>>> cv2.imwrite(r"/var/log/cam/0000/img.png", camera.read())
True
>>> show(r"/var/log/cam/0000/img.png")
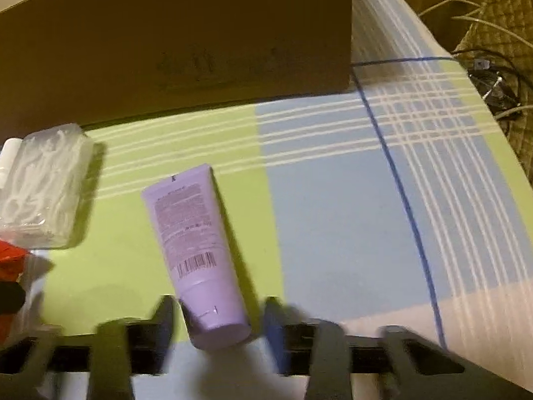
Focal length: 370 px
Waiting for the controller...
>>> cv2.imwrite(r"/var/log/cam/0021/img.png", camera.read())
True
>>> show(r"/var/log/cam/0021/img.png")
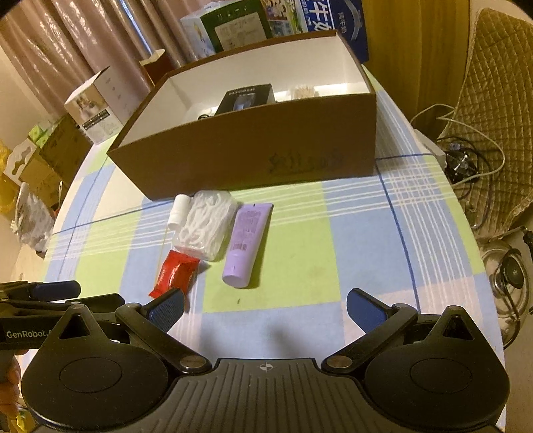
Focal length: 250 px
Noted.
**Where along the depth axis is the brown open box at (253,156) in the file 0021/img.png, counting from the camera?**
approx. 11.0 inches

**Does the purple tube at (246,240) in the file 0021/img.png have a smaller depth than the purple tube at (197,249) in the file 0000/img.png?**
nope

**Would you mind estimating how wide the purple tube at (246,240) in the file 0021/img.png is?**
approx. 1.3 inches

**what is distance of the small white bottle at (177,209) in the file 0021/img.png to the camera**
approx. 12.6 inches

